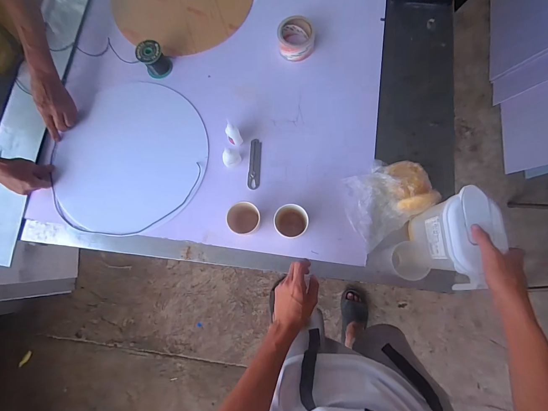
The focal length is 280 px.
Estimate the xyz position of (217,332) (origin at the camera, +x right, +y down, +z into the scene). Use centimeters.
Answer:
(-27.9, 63.2, 137.3)

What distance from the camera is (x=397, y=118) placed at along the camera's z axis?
751 mm

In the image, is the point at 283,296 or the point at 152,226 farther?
the point at 152,226

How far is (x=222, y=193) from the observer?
70.1 centimetres

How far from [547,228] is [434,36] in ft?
3.83

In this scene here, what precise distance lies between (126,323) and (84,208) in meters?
0.95

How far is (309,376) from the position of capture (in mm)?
442

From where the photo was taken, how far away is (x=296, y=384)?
438 millimetres

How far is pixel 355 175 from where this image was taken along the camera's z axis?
651 millimetres

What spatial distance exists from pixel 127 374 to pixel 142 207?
110.1 centimetres

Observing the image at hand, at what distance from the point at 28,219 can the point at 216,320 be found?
3.013 feet

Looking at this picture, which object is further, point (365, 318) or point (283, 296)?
point (365, 318)

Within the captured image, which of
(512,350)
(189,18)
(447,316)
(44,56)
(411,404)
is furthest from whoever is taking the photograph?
(447,316)

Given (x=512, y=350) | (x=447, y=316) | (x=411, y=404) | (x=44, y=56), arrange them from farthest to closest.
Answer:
(x=447, y=316) > (x=44, y=56) > (x=411, y=404) > (x=512, y=350)

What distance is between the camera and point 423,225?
57.5 cm

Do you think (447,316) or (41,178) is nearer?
(41,178)

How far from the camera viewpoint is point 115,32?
78.2cm

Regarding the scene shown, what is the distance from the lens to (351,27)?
0.78 metres

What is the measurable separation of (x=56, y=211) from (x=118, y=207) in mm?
141

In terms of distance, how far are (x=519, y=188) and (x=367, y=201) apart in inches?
55.16

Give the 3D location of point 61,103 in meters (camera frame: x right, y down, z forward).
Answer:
(-0.538, -0.259, 0.699)

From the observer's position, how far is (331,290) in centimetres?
134.6

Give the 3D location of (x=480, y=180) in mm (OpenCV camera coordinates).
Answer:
(1058, -130, 1415)
